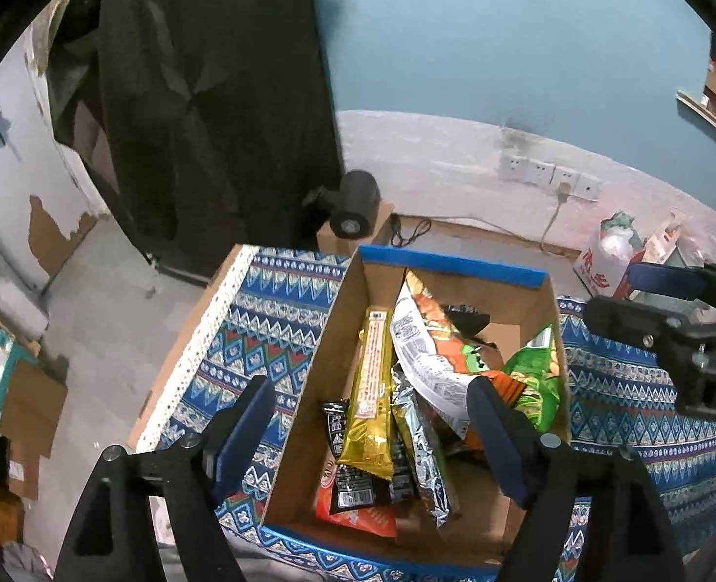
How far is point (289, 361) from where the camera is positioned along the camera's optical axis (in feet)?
1.278

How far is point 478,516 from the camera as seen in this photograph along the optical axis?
0.232m

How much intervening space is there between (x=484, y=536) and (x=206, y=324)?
18.45 inches

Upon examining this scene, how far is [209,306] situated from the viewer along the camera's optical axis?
441 mm

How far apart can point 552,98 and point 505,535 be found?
2.981 feet

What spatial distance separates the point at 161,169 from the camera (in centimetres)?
46.6

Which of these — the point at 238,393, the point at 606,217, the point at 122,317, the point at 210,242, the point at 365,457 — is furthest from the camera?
the point at 122,317

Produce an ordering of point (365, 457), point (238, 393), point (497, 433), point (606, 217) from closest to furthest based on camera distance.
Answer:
point (497, 433) < point (365, 457) < point (238, 393) < point (606, 217)

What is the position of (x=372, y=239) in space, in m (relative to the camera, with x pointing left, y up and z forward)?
(-0.044, 0.153, 0.880)

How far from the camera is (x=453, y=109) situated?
68.9 centimetres

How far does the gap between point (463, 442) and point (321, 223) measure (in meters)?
0.792

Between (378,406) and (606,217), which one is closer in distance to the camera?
(378,406)

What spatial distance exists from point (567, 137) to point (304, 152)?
0.730m

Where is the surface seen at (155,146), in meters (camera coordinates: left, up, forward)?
(0.382, 0.272, 0.422)

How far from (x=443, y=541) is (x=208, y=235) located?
0.710 m

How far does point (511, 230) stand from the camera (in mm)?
930

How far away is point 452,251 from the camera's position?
966 mm

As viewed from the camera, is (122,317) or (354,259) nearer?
(354,259)

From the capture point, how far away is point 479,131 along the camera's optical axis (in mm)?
710

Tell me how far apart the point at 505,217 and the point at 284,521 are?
100.2 centimetres

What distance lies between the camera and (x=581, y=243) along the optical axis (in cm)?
83.6

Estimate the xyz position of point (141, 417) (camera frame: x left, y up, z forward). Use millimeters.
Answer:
(314, -178, 322)

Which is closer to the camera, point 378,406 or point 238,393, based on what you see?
point 378,406
